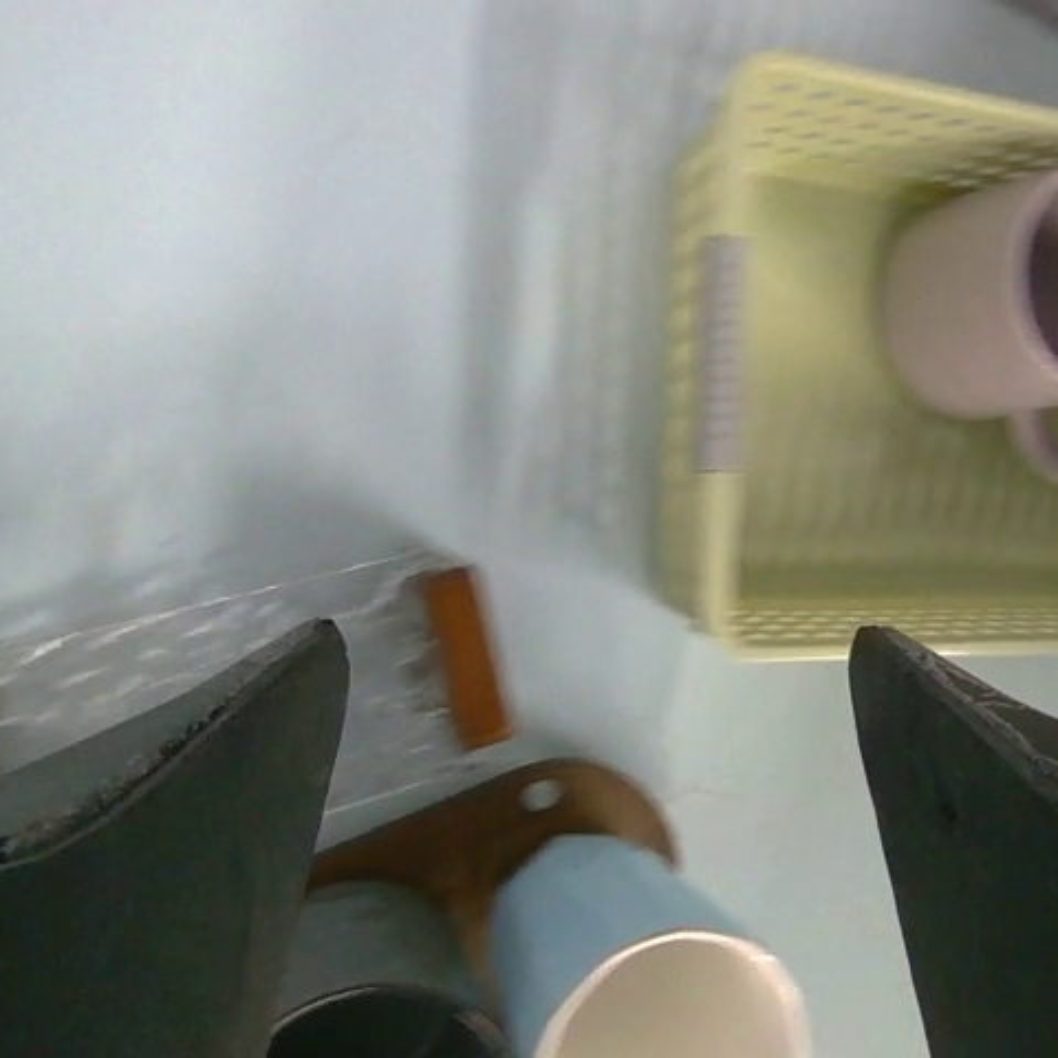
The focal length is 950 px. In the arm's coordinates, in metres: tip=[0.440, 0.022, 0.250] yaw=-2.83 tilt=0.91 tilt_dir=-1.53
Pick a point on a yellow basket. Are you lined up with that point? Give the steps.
Yellow basket: at (856, 512)
Going straight down, the gripper lands at: (439, 587)
Error right in the picture ≈ 0.201 m
Error up in the picture ≈ 0.024 m
Picture right, in the arm's axes = (cos(yaw), sin(yaw)) = (cos(-2.83), sin(-2.83)) = (-0.952, -0.307)
Picture up, in the arm's axes = (-sin(yaw), cos(yaw)) = (0.307, -0.952)
Move = error right * picture right + error up * picture up = 0.201 * (-0.952, -0.307) + 0.024 * (0.307, -0.952) = (-0.184, -0.085) m
Goal = tip + move = (0.440, 0.022) + (-0.184, -0.085) = (0.256, -0.063) m
Distance to move = sqrt((-0.184)^2 + (-0.085)^2) = 0.203 m
Lined up (within 0.02 m)? 0.203 >= 0.02, so no
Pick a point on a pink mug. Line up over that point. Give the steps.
Pink mug: at (1023, 331)
Going straight down, the gripper lands at: (439, 587)
Error right in the picture ≈ 0.221 m
Error up in the picture ≈ 0.092 m
Picture right, in the arm's axes = (cos(yaw), sin(yaw)) = (cos(-2.83), sin(-2.83)) = (-0.952, -0.307)
Picture up, in the arm's axes = (-sin(yaw), cos(yaw)) = (0.307, -0.952)
Move = error right * picture right + error up * picture up = 0.221 * (-0.952, -0.307) + 0.092 * (0.307, -0.952) = (-0.182, -0.155) m
Goal = tip + move = (0.440, 0.022) + (-0.182, -0.155) = (0.258, -0.133) m
Distance to move = sqrt((-0.182)^2 + (-0.155)^2) = 0.239 m
Lined up already (within 0.02 m)? 0.239 >= 0.02, so no
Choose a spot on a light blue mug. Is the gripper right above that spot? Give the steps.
Light blue mug: at (679, 997)
Going straight down, the gripper lands at: (439, 587)
Error right in the picture ≈ 0.080 m
Error up in the picture ≈ -0.142 m
Picture right, in the arm's axes = (cos(yaw), sin(yaw)) = (cos(-2.83), sin(-2.83)) = (-0.952, -0.307)
Picture up, in the arm's axes = (-sin(yaw), cos(yaw)) = (0.307, -0.952)
Move = error right * picture right + error up * picture up = 0.080 * (-0.952, -0.307) + (-0.142) * (0.307, -0.952) = (-0.120, 0.111) m
Goal = tip + move = (0.440, 0.022) + (-0.120, 0.111) = (0.320, 0.133) m
Distance to move = sqrt((-0.120)^2 + 0.111^2) = 0.163 m
Lined up (within 0.02 m)? 0.163 >= 0.02, so no
